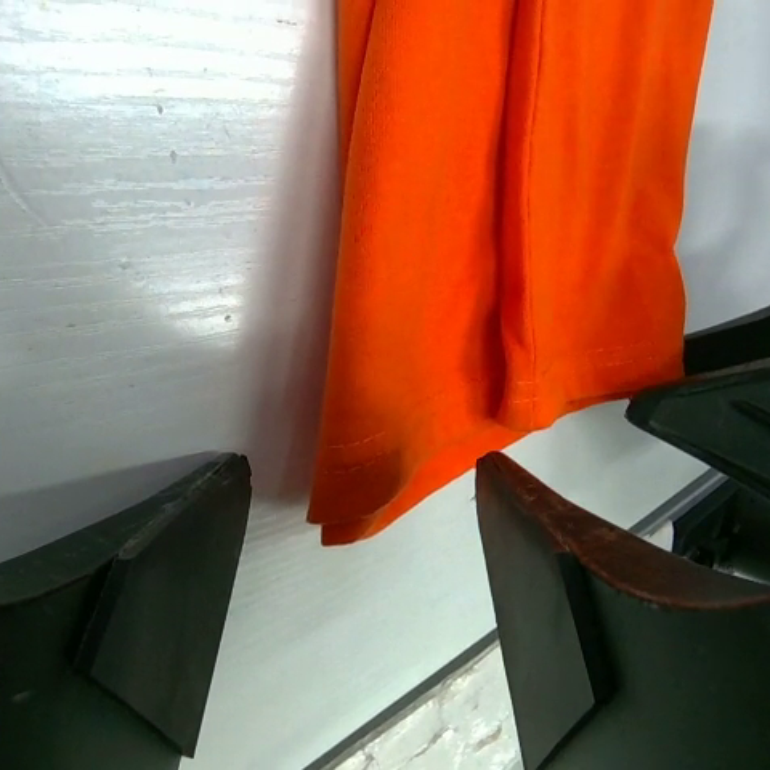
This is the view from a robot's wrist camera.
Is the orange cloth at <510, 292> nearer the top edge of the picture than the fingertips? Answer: Yes.
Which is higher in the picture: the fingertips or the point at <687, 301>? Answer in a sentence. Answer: The point at <687, 301> is higher in the picture.
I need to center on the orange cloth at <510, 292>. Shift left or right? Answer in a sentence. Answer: The orange cloth at <510, 292> lies to the gripper's right.
